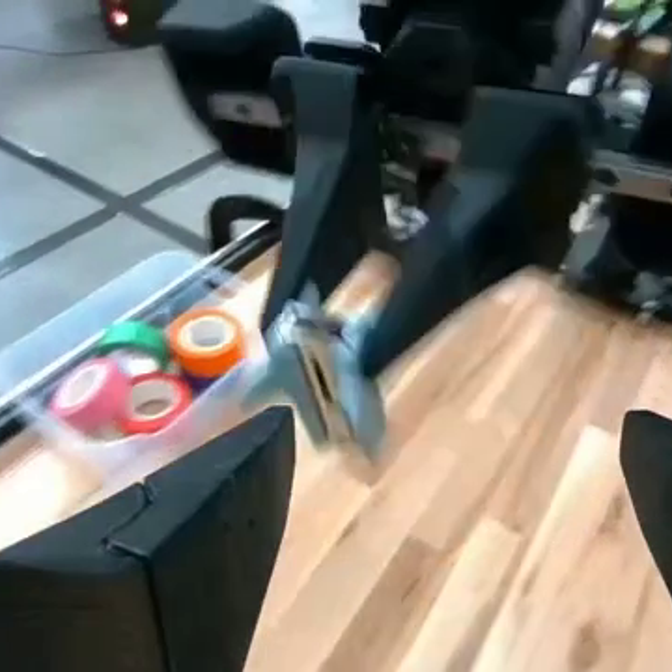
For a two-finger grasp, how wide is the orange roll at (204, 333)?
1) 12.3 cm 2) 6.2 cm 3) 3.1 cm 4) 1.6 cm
2)
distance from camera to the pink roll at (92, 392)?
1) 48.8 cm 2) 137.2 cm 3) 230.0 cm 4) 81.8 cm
1)
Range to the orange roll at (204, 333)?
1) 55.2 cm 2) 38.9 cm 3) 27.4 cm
1)
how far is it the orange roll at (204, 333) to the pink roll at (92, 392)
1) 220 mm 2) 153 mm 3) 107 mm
3)
